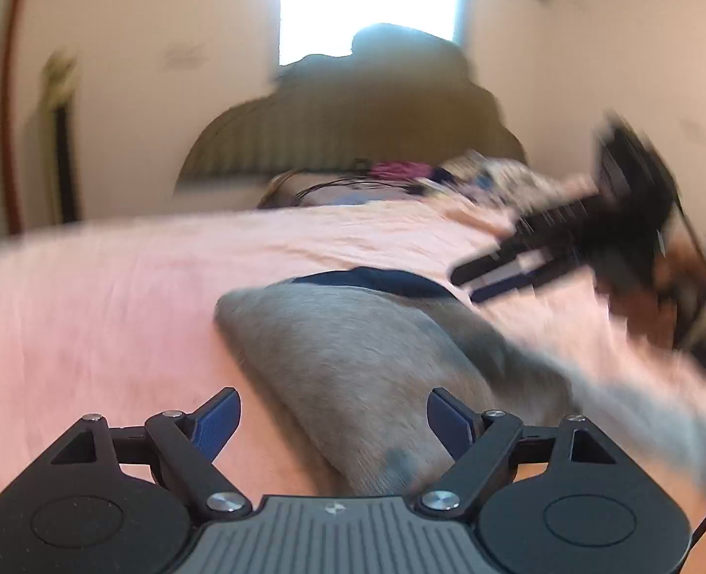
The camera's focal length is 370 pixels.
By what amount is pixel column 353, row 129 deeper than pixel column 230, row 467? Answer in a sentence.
Compared with pixel column 230, row 467, pixel column 353, row 129 is farther from the lens by 1361 mm.
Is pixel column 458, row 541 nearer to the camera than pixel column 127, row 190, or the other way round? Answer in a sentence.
Of pixel column 127, row 190 and pixel column 458, row 541, the shallower in depth is pixel column 458, row 541.
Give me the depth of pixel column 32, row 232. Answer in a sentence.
As far as I can tell, pixel column 32, row 232 is 1059 mm from the camera.
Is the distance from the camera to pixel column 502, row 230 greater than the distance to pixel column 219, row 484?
yep
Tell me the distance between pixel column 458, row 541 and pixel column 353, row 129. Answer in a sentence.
Measured point to point, pixel column 458, row 541 and pixel column 353, row 129 are 1686 mm apart.
